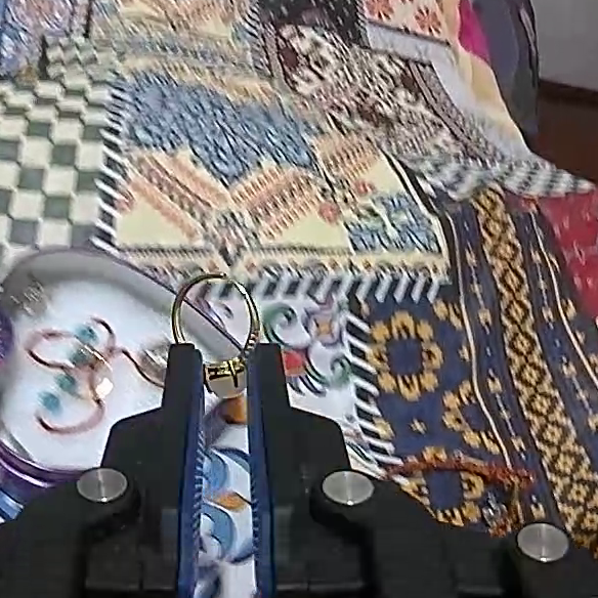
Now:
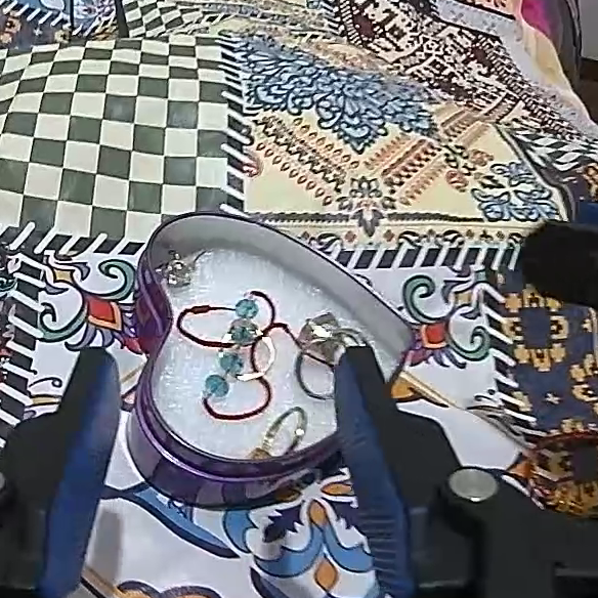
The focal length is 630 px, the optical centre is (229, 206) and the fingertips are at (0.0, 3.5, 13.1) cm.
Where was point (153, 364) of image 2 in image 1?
[3, 382]
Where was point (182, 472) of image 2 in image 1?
[20, 480]
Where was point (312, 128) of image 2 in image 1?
[185, 164]
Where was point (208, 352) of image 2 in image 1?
[48, 373]
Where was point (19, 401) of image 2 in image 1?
out of view
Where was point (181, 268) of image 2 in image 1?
[39, 297]
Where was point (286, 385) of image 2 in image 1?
[121, 405]
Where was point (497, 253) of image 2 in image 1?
[362, 284]
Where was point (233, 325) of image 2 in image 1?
[73, 349]
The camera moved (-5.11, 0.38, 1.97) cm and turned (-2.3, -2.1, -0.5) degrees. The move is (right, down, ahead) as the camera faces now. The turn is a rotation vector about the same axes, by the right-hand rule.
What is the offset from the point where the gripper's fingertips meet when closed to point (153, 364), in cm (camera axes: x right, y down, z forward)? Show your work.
Match in image 1: (3, 382)
Lens distortion: too large to triangulate
Depth ≈ 19.3 cm
Right of the camera ≈ -2.4 cm
Down from the camera ≈ 5.0 cm
Offset = (right, down, depth) - fingertips = (-2.4, 5.0, 19.3) - (0.0, 3.5, 13.1) = (-2.4, 1.5, 6.2) cm
Between the fingers? no
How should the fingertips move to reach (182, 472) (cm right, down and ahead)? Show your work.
Match in image 1: (20, 480)
Lens distortion: too large to triangulate
Depth ≈ 17.5 cm
Right of the camera ≈ -1.4 cm
Down from the camera ≈ 7.9 cm
Offset = (right, down, depth) - fingertips = (-1.4, 7.9, 17.5) - (0.0, 3.5, 13.1) = (-1.4, 4.4, 4.4) cm
Between the fingers? no
